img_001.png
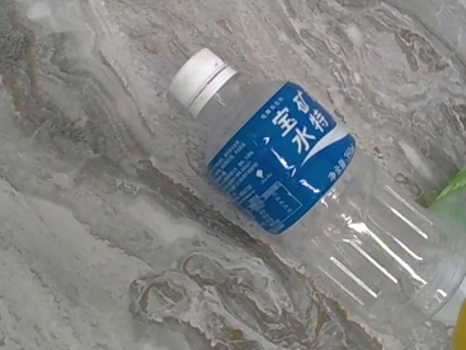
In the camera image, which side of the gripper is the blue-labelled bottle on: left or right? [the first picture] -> right
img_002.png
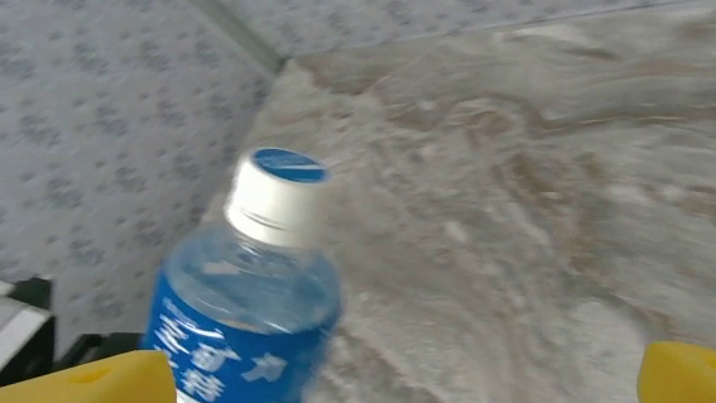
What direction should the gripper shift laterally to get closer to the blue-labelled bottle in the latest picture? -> left
